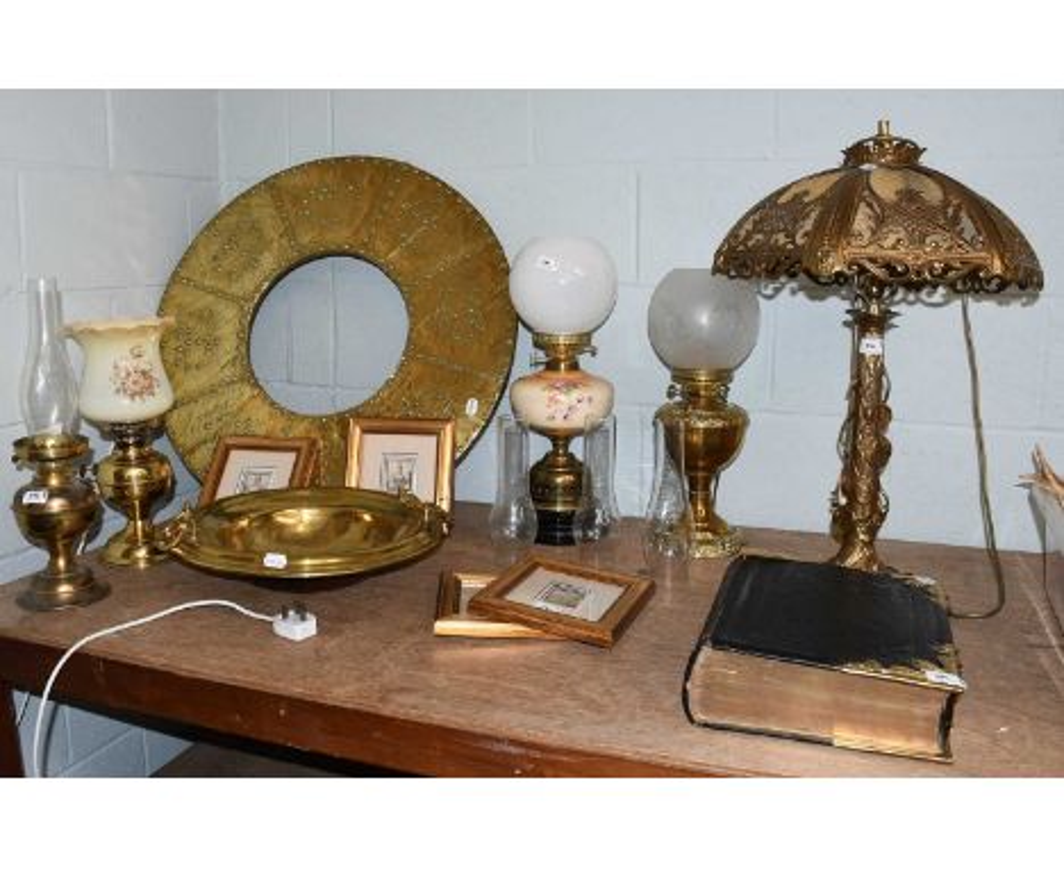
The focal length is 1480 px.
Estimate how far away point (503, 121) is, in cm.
240.7
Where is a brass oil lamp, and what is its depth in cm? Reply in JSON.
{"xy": [53, 462], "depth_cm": 199.9}
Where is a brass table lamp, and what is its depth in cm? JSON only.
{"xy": [878, 262], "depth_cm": 182.0}
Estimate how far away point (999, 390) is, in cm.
221.5
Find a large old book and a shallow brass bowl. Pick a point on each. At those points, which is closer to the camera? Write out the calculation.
Large old book: pixel (826, 658), depth ≈ 165.9 cm
Shallow brass bowl: pixel (305, 533), depth ≈ 212.2 cm
Comparison: 165.9 < 212.2
Closer to the camera: large old book
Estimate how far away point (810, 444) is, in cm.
233.4
